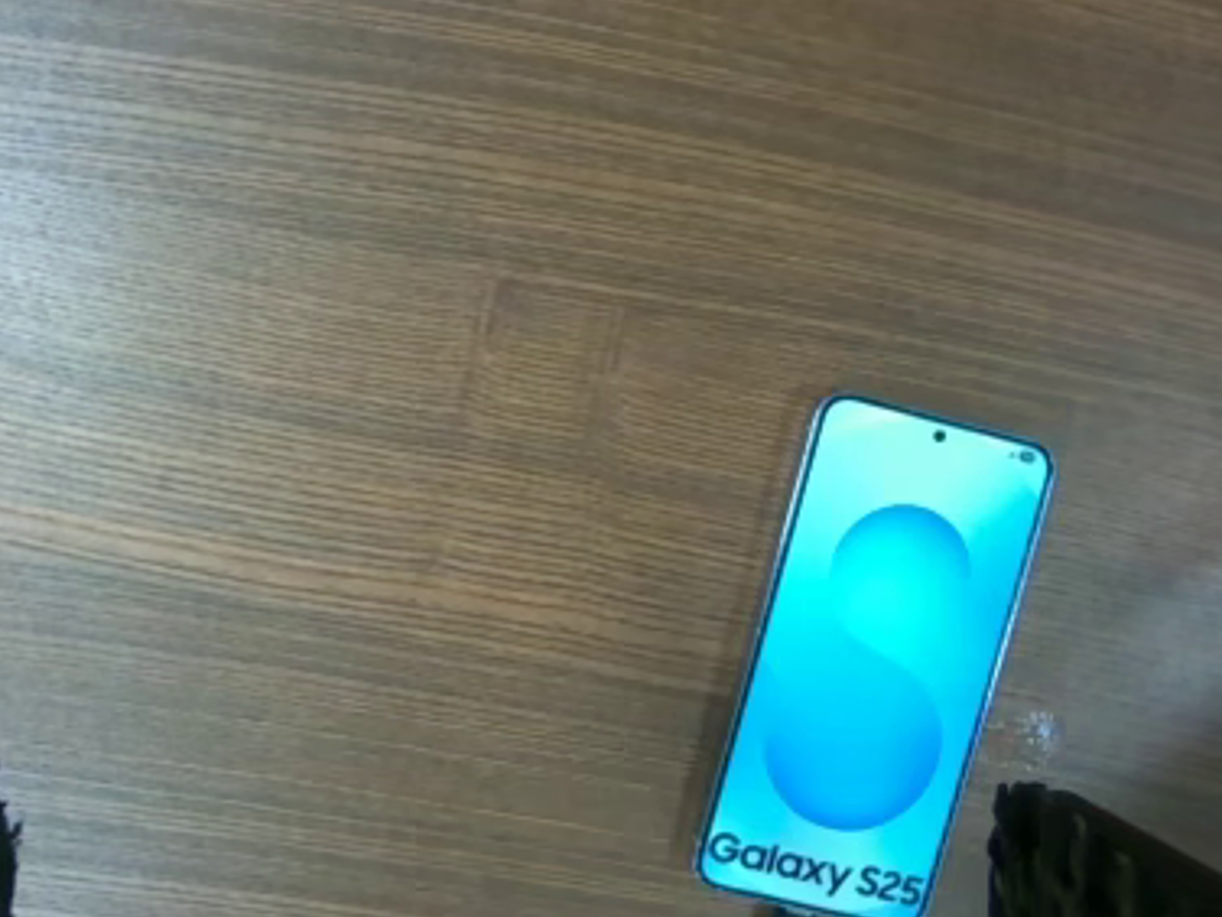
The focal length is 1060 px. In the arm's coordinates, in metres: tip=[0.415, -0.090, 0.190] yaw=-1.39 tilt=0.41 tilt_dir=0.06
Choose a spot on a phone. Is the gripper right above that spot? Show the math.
Phone: pixel (921, 489)
Spot straight below the gripper: (479, 551)
Offset right in the picture ≈ 0.124 m
Offset up in the picture ≈ 0.019 m
Picture right, in the arm's axes = (cos(yaw), sin(yaw)) = (cos(-1.39), sin(-1.39)) = (0.180, -0.984)
Picture up, in the arm's axes = (-sin(yaw), cos(yaw)) = (0.984, 0.180)
Move = offset right × picture right + offset up × picture up = 0.124 × (0.180, -0.984) + 0.019 × (0.984, 0.180) = (0.041, -0.119) m
Target = tip + move = (0.415, -0.090) + (0.041, -0.119) = (0.456, -0.209) m
Length of the move = √(0.041² + (-0.119)²) = 0.126 m
Lined up (within 0.02 m)? 0.126 ≥ 0.02, so no
